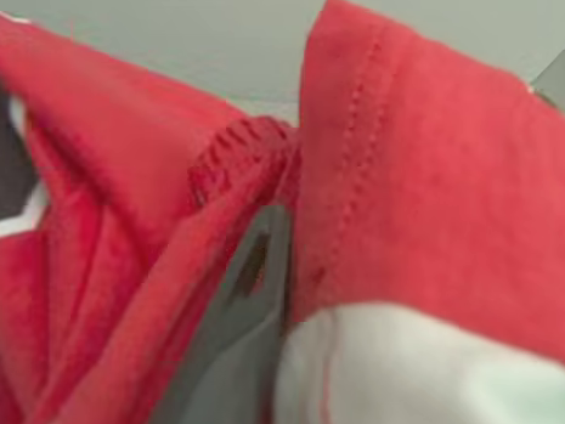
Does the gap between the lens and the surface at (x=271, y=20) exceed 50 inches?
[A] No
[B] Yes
A
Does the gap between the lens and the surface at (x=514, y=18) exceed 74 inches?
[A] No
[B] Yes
A
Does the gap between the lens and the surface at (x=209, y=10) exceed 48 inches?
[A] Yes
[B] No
B
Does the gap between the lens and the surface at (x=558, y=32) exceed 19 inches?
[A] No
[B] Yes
B
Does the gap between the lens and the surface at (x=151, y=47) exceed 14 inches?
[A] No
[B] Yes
B
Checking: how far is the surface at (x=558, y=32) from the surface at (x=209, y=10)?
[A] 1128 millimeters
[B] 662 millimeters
B
